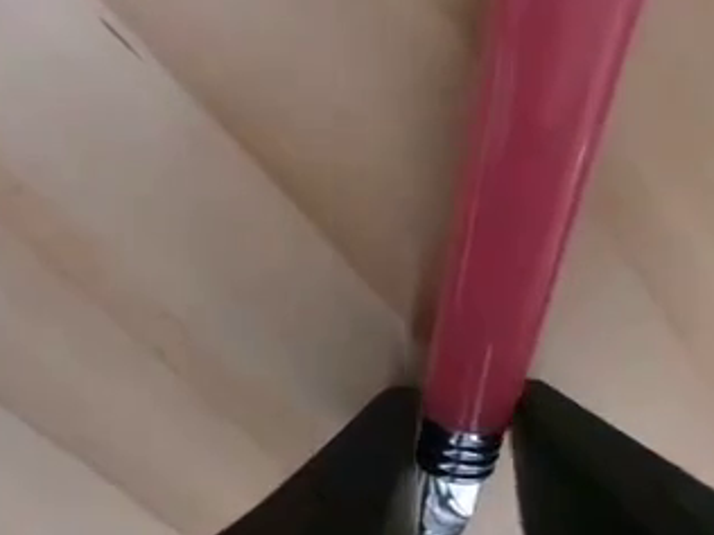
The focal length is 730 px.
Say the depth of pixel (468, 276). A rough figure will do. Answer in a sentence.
Along the camera's viewing axis, pixel (468, 276) is 9 centimetres out.
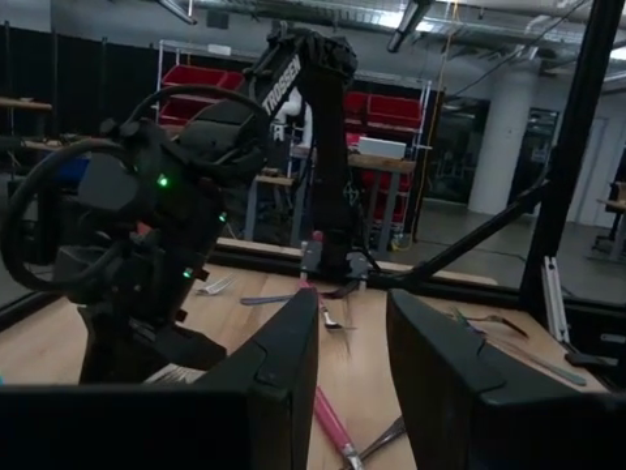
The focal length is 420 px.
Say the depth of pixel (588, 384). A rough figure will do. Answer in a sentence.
Along the camera's viewing axis, pixel (588, 384) is 53 centimetres out.
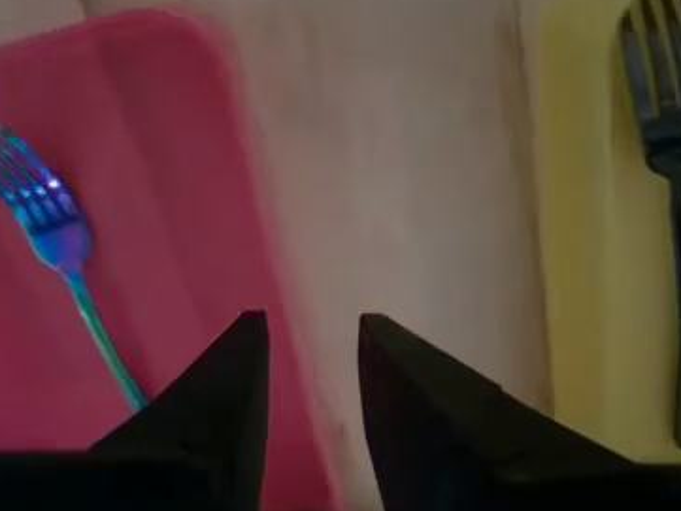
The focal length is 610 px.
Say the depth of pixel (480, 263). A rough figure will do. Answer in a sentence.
Along the camera's viewing axis, pixel (480, 263) is 25 centimetres out.
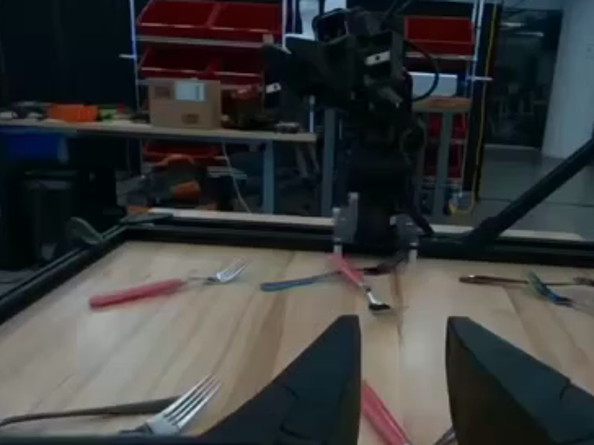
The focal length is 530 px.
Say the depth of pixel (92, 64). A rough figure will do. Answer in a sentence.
Along the camera's viewing axis, pixel (92, 64) is 414 centimetres out.
